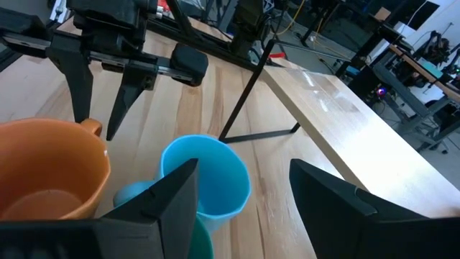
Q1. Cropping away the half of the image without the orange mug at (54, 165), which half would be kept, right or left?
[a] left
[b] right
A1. a

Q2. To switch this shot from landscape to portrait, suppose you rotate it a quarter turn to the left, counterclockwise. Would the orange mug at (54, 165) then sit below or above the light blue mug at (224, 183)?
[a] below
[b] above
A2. a

